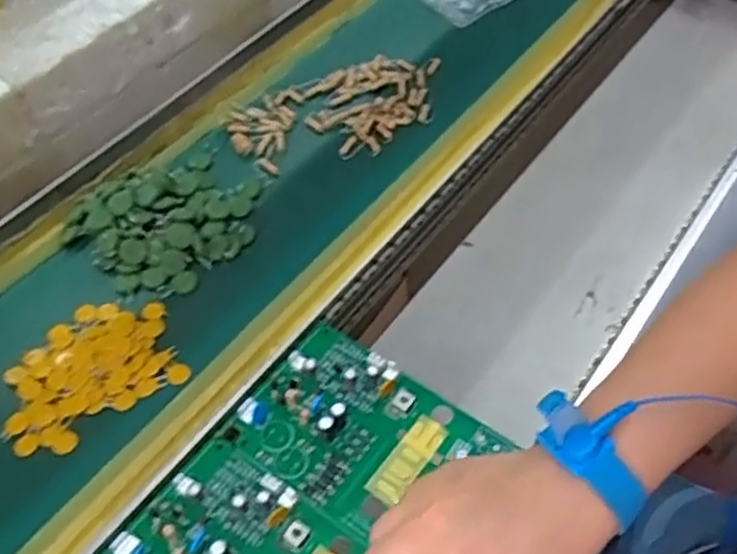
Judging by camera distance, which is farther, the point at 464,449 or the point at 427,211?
the point at 427,211

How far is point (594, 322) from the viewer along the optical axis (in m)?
0.604

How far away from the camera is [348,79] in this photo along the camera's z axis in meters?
0.608

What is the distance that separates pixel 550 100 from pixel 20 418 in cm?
48.6

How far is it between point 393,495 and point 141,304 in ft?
0.681

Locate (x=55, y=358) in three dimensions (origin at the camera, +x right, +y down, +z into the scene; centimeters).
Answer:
(-19.1, 5.0, 46.4)

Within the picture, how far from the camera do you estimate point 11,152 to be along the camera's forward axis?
0.563 metres

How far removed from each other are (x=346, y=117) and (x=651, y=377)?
0.316m

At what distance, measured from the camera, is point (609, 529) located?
12.80 inches

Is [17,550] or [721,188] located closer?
[17,550]

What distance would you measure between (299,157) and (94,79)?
17.6 centimetres

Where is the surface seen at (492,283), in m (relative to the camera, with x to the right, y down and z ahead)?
(0.107, 0.006, 0.631)

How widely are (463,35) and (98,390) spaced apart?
42.4 cm

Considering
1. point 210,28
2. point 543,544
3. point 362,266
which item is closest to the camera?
point 543,544

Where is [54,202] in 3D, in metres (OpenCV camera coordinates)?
(-0.216, -0.051, 0.528)

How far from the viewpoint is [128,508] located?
40.9 centimetres

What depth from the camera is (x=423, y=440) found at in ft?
1.423

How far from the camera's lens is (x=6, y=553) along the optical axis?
0.397 m

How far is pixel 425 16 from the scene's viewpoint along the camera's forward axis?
2.173 feet

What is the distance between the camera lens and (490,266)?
2.099ft

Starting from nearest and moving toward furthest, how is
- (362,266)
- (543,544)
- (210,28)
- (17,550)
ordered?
(543,544) < (17,550) < (362,266) < (210,28)

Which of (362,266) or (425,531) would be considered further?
(362,266)

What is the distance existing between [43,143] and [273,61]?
0.191 metres
